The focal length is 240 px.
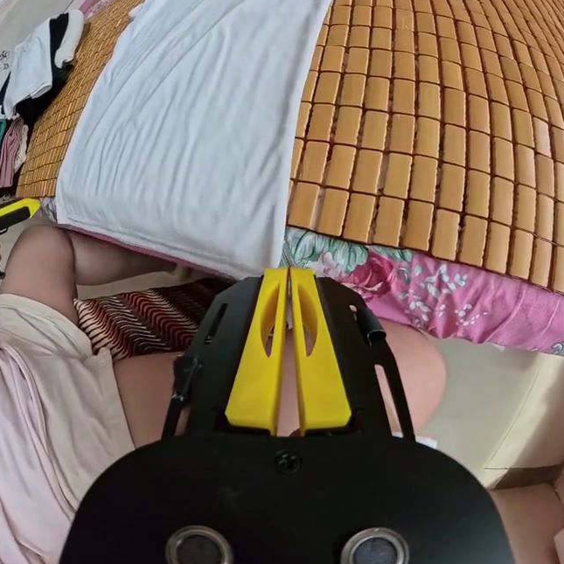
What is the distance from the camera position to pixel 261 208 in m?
0.212

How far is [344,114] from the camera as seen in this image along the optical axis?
186 millimetres

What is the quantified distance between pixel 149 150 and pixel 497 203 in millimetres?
375

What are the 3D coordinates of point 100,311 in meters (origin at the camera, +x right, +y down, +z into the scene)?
(-0.336, 0.058, 0.383)

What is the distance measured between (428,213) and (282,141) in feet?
0.462

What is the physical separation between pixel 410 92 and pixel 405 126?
4.0 cm

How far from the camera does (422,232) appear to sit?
0.566 feet

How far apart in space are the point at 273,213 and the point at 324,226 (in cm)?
4.6

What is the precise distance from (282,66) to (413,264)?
9.36 inches

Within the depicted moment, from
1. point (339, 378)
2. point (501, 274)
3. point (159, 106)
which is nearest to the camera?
point (339, 378)

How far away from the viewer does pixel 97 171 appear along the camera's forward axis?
29.5 centimetres

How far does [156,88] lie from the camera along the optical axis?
0.253m

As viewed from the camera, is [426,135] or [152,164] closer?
[426,135]

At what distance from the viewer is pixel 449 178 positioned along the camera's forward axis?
0.531 ft

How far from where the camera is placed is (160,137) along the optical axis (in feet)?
0.817

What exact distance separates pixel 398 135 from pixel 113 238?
0.392 meters

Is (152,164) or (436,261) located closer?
(436,261)

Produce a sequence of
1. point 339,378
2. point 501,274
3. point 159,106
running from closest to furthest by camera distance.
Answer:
point 339,378 < point 501,274 < point 159,106

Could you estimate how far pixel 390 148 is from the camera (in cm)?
17.6

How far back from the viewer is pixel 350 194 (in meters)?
0.192

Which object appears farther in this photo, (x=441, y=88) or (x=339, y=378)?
(x=441, y=88)

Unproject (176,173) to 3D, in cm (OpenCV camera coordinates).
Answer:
(-11.9, -11.9, 24.2)

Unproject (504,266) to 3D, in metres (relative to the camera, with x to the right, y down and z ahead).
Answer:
(0.180, -0.011, 0.149)
